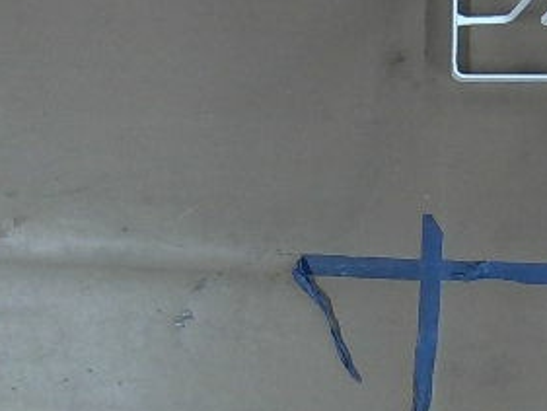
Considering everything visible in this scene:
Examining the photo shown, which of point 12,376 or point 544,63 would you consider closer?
point 544,63

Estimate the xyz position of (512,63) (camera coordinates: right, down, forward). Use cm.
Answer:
(11.3, -6.7, 42.2)

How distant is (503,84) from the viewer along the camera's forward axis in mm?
422

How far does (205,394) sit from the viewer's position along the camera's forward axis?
441mm

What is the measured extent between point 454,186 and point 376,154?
1.57 inches

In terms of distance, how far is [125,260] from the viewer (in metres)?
0.444

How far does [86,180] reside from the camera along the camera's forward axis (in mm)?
446

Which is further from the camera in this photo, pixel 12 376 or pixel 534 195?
pixel 12 376

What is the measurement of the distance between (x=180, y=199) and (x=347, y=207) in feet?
0.261

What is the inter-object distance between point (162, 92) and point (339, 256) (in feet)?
0.373

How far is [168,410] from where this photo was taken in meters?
0.443

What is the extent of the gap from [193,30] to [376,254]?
13.6 centimetres

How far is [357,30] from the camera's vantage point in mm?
430

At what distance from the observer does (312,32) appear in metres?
0.433

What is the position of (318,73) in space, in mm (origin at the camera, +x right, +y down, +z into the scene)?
(21, -62, 433)

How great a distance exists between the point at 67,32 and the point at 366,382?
0.218 meters

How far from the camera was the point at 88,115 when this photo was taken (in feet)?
1.462

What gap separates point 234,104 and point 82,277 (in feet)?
0.362

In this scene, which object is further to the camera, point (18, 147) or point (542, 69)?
point (18, 147)

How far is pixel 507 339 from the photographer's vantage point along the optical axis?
1.390 ft

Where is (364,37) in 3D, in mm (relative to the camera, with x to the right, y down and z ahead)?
(43, -79, 430)
